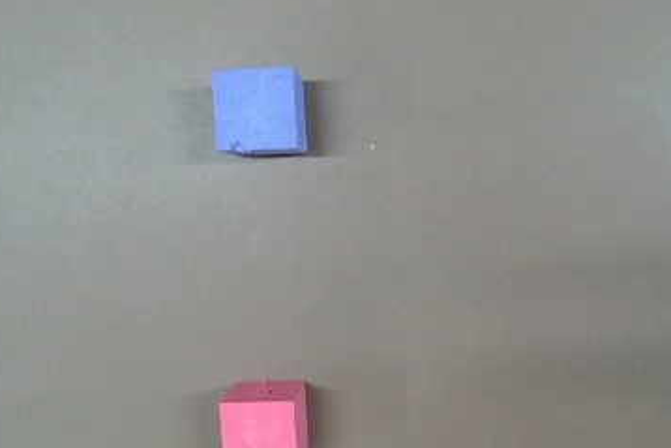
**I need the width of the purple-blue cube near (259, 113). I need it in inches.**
I'd say 2.6 in.

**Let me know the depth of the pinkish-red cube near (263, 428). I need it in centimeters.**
About 57.5 cm.

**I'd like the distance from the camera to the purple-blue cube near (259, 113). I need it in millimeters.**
Roughly 533 mm.

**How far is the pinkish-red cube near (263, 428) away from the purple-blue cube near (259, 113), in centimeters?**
I'd say 24.2 cm.

